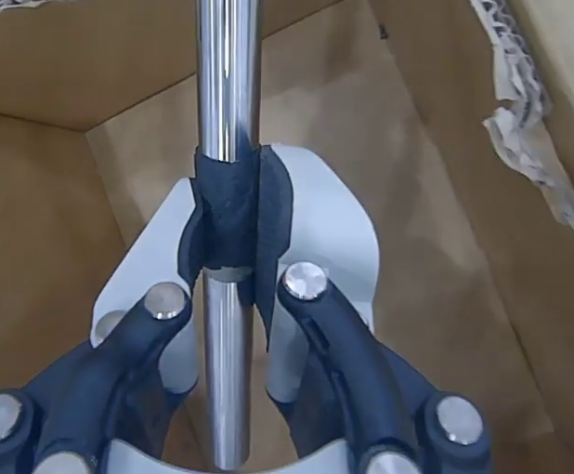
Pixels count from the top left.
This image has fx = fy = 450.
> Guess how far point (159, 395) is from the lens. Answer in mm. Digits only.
85
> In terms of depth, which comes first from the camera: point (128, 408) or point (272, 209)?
point (128, 408)
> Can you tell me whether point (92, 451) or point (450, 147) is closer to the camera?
point (92, 451)
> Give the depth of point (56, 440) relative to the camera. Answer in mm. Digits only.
64
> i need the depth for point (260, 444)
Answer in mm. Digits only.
318
